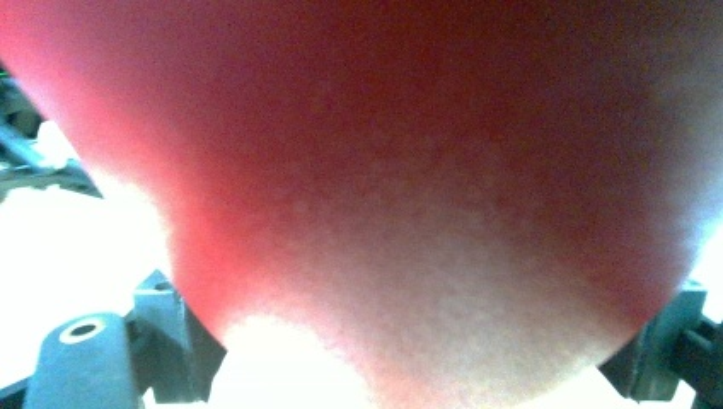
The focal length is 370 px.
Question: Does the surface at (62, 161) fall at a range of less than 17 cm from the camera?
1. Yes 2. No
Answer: 2

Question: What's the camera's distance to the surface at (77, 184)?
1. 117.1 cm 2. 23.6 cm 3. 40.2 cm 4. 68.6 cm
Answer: 2

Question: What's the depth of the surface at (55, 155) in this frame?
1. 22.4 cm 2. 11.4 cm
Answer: 1

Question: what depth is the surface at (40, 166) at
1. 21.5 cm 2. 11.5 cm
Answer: 1

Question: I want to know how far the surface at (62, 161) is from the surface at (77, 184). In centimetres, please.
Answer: 1.8 cm.

